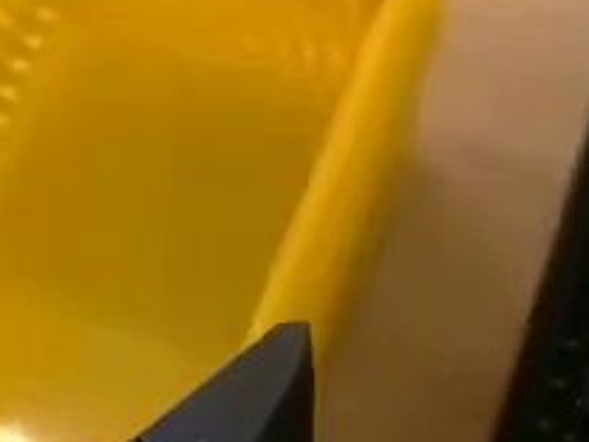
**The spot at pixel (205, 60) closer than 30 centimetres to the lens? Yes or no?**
Yes

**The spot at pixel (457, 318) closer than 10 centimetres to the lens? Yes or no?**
No

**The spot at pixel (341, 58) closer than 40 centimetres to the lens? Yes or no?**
Yes

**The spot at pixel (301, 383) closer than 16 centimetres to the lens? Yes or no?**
Yes

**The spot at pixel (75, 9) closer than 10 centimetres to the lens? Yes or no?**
No

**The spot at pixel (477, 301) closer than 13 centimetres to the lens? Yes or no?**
No

